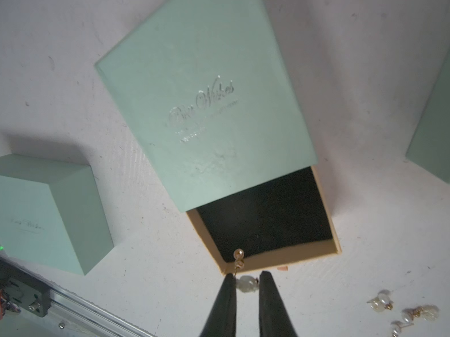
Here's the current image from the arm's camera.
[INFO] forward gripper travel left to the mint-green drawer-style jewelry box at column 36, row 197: 7 cm
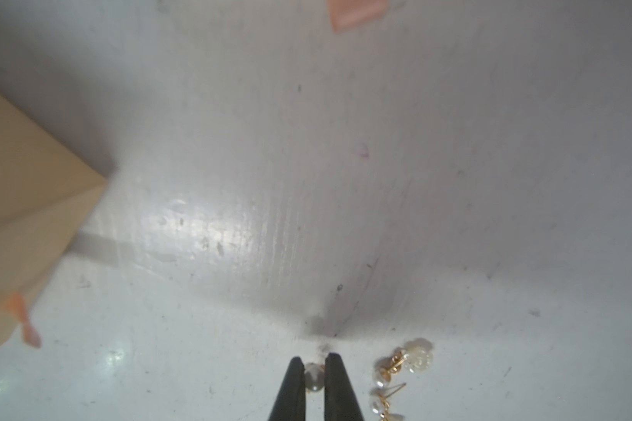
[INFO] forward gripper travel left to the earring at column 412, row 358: 1 cm
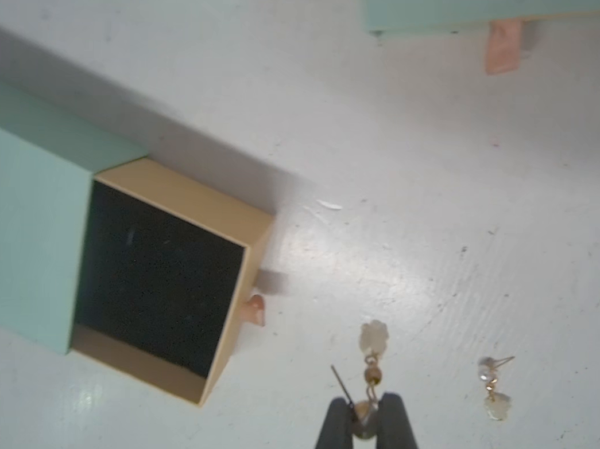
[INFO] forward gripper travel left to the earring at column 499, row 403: 7 cm
